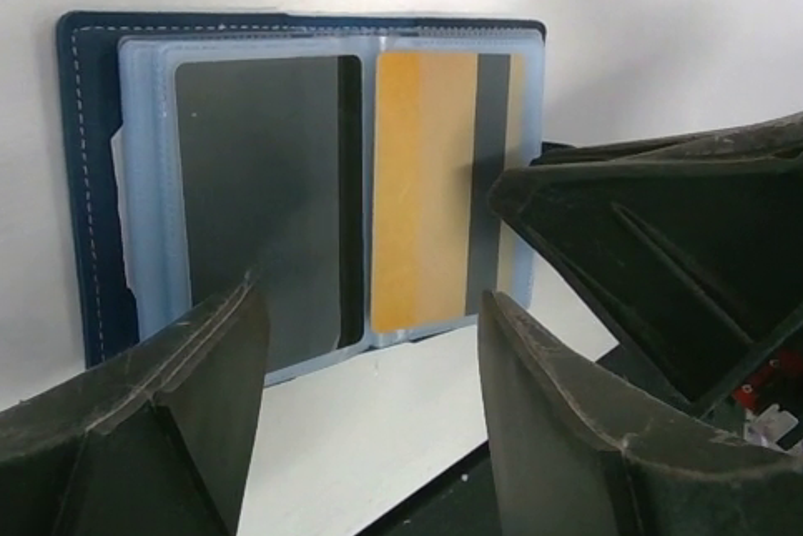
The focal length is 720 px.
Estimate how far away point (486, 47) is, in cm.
22.2
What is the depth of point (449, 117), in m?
0.219
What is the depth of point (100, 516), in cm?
6.8
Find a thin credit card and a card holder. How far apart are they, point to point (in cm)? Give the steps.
Thin credit card: pixel (448, 92), depth ≈ 21.7 cm
Card holder: pixel (301, 142), depth ≈ 19.1 cm
Offset in the image plane ≈ 4.4 cm
Depth offset = 21.7 - 19.1 = 2.6 cm
Distance = sqrt(offset in the image plane^2 + depth offset^2) = sqrt(4.4^2 + 2.6^2) = 5.1 cm
